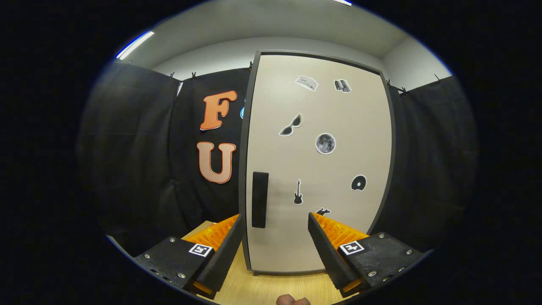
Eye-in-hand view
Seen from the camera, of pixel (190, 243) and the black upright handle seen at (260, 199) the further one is the black upright handle seen at (260, 199).
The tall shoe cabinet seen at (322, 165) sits eleven inches from the camera.
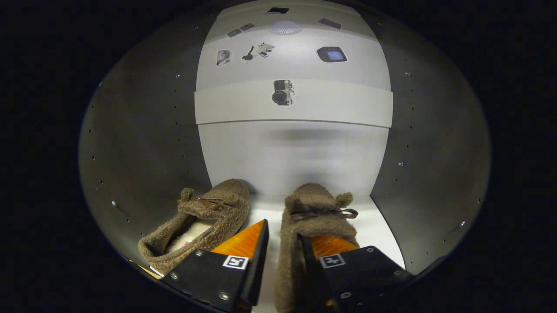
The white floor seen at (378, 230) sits six inches from the camera.
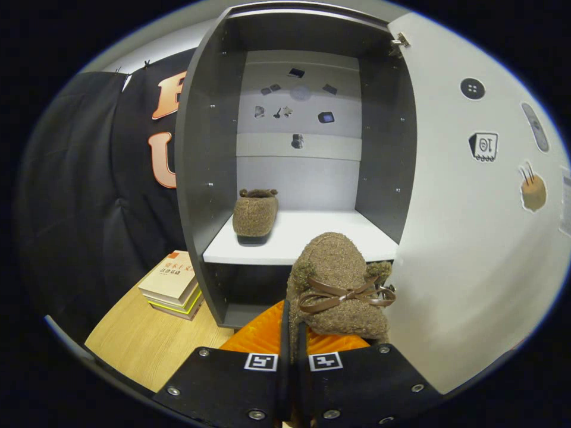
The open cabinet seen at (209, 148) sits twelve inches from the camera.
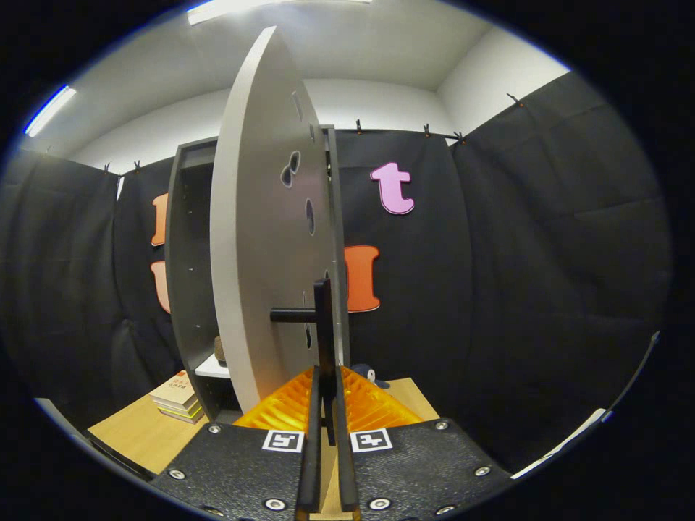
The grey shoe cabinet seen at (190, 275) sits nineteen inches from the camera.
